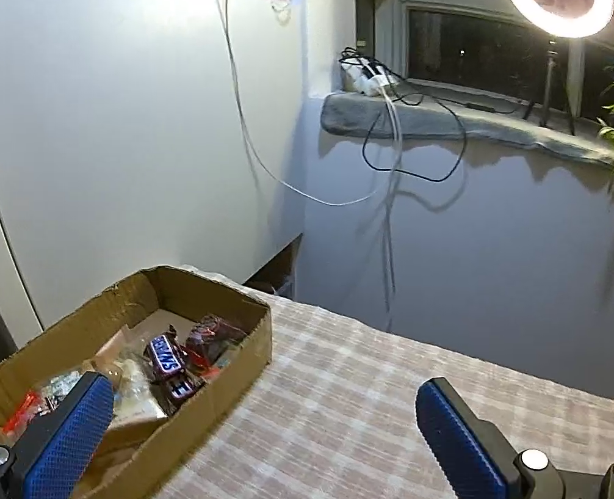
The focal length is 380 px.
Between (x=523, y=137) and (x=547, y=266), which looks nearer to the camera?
(x=523, y=137)

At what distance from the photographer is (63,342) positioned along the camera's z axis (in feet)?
0.992

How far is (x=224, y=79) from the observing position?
51.5cm

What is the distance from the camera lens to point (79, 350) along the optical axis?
12.56 inches

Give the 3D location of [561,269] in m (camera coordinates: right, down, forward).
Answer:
(0.513, 0.029, 0.626)

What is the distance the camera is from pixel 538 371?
0.721m

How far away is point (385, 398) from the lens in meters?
0.323

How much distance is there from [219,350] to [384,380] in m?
0.163

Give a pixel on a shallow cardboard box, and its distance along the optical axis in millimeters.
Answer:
(241, 369), 303 millimeters

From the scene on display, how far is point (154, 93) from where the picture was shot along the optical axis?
406 millimetres

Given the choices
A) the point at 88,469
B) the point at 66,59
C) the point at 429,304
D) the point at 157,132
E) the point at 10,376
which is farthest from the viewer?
the point at 429,304

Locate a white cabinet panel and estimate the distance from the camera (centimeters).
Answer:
(138, 143), 40.6 centimeters

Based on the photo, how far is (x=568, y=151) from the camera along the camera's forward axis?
1.768ft

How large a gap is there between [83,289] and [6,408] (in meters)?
0.172

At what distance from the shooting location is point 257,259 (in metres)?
0.733

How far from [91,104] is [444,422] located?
0.410 meters

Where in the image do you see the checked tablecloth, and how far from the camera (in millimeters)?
(351, 467), 260 millimeters

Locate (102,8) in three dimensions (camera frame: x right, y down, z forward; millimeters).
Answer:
(-209, -267, 301)

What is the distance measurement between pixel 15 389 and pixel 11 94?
0.909 feet

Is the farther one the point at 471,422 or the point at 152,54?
the point at 152,54
